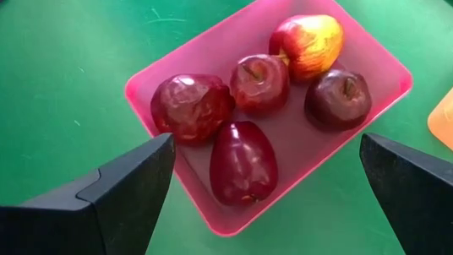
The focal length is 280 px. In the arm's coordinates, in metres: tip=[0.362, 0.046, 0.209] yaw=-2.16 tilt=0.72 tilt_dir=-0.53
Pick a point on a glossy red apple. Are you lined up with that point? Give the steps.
Glossy red apple: at (260, 77)
Spot straight below the gripper: (269, 183)
Gap right in the image ≈ -0.007 m
Gap up in the image ≈ 0.102 m
Image right, in the arm's axes = (cos(yaw), sin(yaw)) = (cos(-2.16), sin(-2.16)) = (-0.556, -0.831)
Image up, in the arm's axes = (-sin(yaw), cos(yaw)) = (0.831, -0.556)
Move = gap right × image right + gap up × image up = -0.007 × (-0.556, -0.831) + 0.102 × (0.831, -0.556) = (0.089, -0.051) m
New position = tip + move = (0.362, 0.046) + (0.089, -0.051) = (0.451, -0.005) m
Distance to move = √(0.089² + (-0.051)²) = 0.103 m
Lined up (within 0.02 m)? 0.103 ≥ 0.02, so no
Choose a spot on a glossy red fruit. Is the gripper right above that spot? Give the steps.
Glossy red fruit: at (243, 169)
Spot straight below the gripper: (269, 183)
Gap right in the image ≈ -0.024 m
Gap up in the image ≈ 0.013 m
Image right, in the arm's axes = (cos(yaw), sin(yaw)) = (cos(-2.16), sin(-2.16)) = (-0.556, -0.831)
Image up, in the arm's axes = (-sin(yaw), cos(yaw)) = (0.831, -0.556)
Move = gap right × image right + gap up × image up = -0.024 × (-0.556, -0.831) + 0.013 × (0.831, -0.556) = (0.024, 0.013) m
New position = tip + move = (0.362, 0.046) + (0.024, 0.013) = (0.386, 0.059) m
Distance to move = √(0.024² + 0.013²) = 0.027 m
Lined up (within 0.02 m)? 0.027 ≥ 0.02, so no
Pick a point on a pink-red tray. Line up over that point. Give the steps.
Pink-red tray: at (236, 39)
Spot straight below the gripper: (269, 183)
Gap right in the image ≈ -0.038 m
Gap up in the image ≈ 0.176 m
Image right, in the arm's axes = (cos(yaw), sin(yaw)) = (cos(-2.16), sin(-2.16)) = (-0.556, -0.831)
Image up, in the arm's axes = (-sin(yaw), cos(yaw)) = (0.831, -0.556)
Move = gap right × image right + gap up × image up = -0.038 × (-0.556, -0.831) + 0.176 × (0.831, -0.556) = (0.167, -0.066) m
New position = tip + move = (0.362, 0.046) + (0.167, -0.066) = (0.529, -0.020) m
Distance to move = √(0.167² + (-0.066)²) = 0.180 m
Already lined up (within 0.02 m)? 0.180 ≥ 0.02, so no
